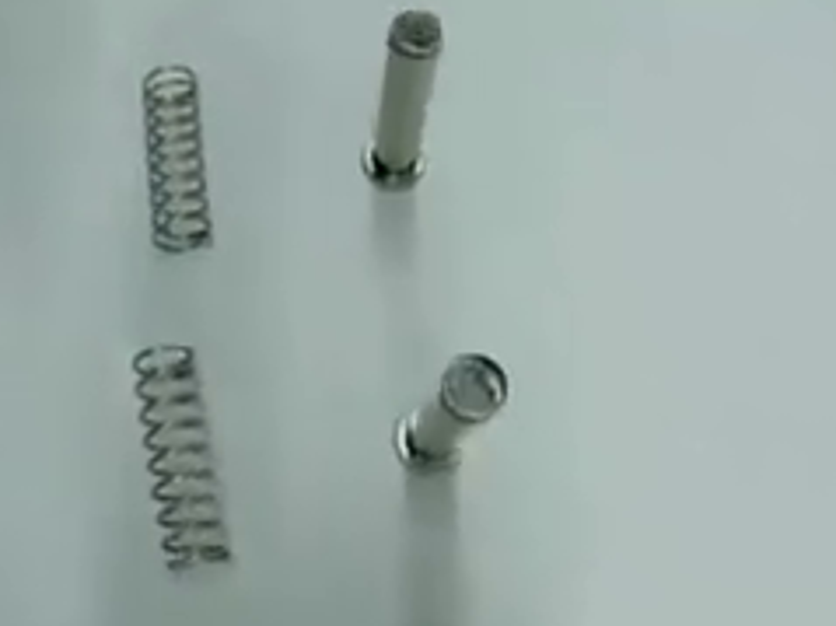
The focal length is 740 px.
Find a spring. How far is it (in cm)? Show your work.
Pixel: (176, 435)
Opposite edges: (162, 349), (197, 559)
Span in the image = sqrt((197 - 162)^2 + (559 - 349)^2) = 213 px
Physical span: about 5.3 cm
Distance from the camera = focal length * physical span / span in the image = 740 * 5.3 / 213 = 18.4 cm
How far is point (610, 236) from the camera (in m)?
0.197
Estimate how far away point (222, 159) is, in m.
0.196
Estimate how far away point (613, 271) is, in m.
0.194
